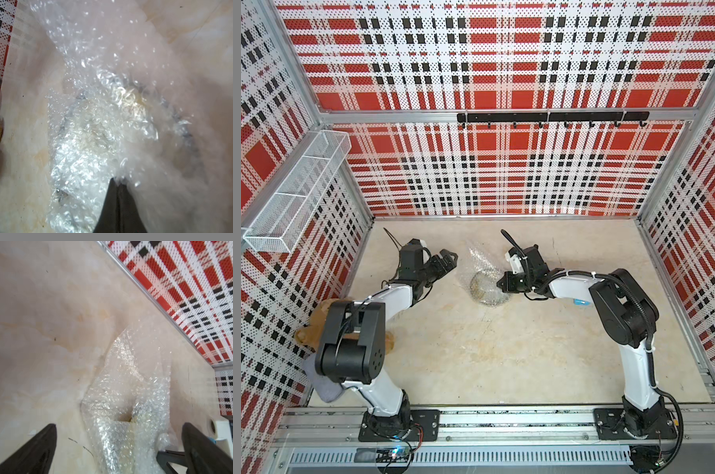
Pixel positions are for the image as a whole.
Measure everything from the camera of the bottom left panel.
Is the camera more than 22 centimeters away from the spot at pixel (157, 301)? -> yes
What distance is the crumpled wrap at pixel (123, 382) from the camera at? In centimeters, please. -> 24.3 centimeters
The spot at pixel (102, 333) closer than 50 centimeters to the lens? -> yes
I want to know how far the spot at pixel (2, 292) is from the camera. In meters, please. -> 0.147 meters
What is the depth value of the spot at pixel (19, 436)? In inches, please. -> 5.2 inches
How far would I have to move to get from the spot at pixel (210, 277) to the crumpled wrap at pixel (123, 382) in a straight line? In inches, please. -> 15.1 inches
